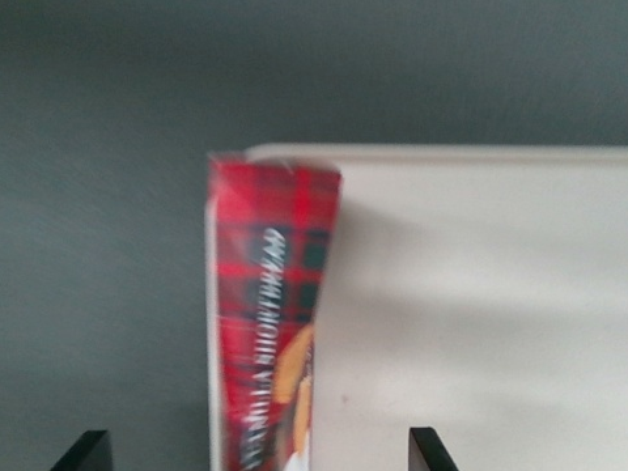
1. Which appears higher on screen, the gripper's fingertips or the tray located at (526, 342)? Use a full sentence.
In the picture, the tray located at (526, 342) appears higher than the gripper's fingertips.
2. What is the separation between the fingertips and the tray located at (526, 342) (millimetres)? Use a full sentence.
Distance from the claw tips to the tray located at (526, 342) is estimated at 176 mm.
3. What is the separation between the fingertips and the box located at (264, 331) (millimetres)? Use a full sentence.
Distance from the claw tips to the box located at (264, 331) is estimated at 35 mm.
